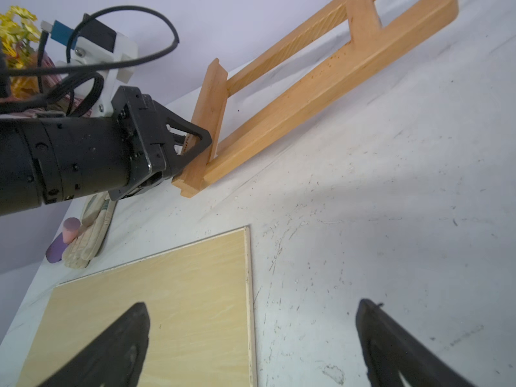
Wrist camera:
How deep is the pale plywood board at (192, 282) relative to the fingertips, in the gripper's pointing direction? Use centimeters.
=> Approx. 12.6 cm.
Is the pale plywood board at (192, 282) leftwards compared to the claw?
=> Yes.
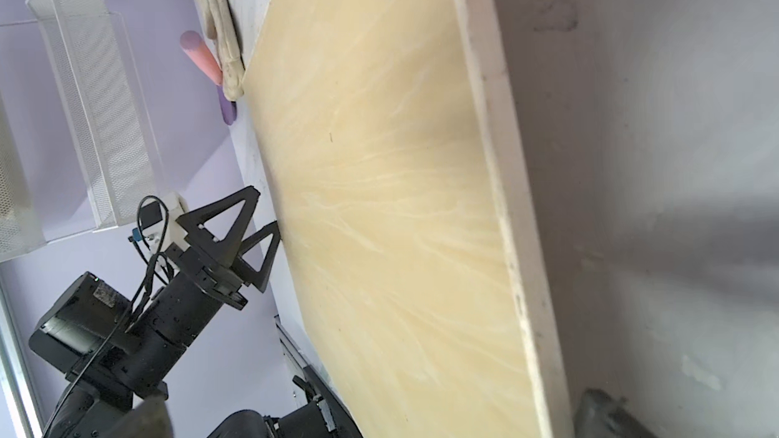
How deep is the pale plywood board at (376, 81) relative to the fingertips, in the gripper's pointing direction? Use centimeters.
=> Approx. 7.1 cm.
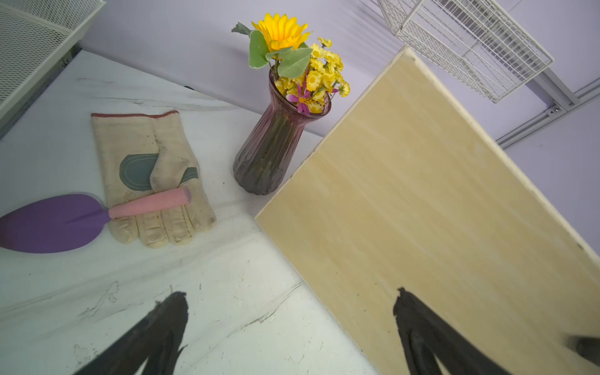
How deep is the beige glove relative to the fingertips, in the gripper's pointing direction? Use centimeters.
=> Approx. 26.8 cm.
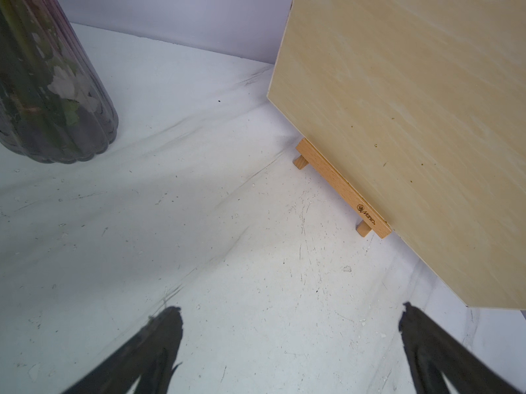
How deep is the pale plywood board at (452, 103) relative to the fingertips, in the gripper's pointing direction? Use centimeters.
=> Approx. 15.2 cm.
